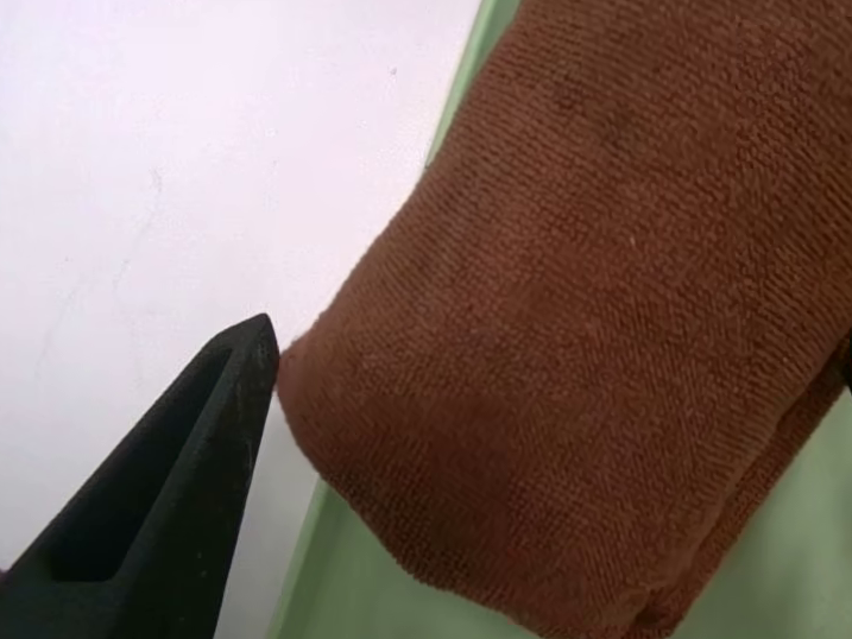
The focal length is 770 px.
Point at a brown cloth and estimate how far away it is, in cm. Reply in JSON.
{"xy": [737, 144], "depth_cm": 10.5}
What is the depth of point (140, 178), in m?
0.203
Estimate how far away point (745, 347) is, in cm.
11.1
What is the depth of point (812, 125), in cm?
10.4
